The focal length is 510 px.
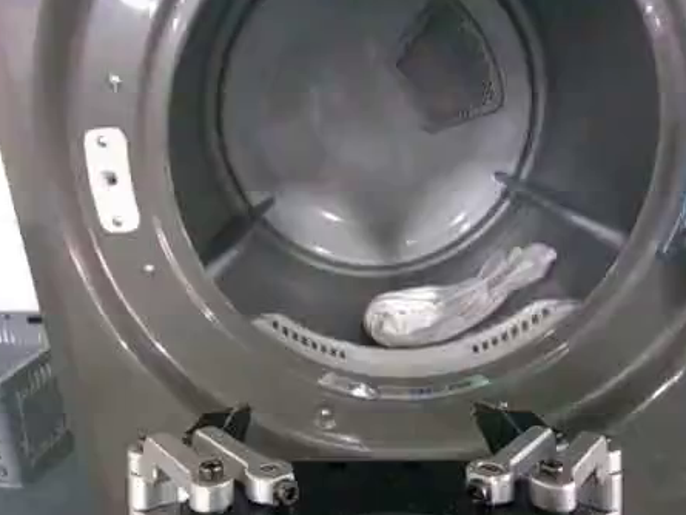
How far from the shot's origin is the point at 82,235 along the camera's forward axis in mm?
228

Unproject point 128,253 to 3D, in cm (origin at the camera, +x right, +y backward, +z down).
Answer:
(-10.0, -23.5, -0.2)

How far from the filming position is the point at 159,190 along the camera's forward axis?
0.228 metres

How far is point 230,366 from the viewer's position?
0.816ft

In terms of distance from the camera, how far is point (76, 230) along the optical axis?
0.226 metres

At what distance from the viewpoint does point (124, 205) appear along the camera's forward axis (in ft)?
0.750

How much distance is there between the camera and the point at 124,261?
0.772ft

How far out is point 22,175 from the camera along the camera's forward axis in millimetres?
216

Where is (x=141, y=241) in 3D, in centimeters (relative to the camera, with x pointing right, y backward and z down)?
(-9.4, -23.4, -0.8)

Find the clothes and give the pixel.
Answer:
[460, 296]

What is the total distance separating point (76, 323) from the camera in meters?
0.237
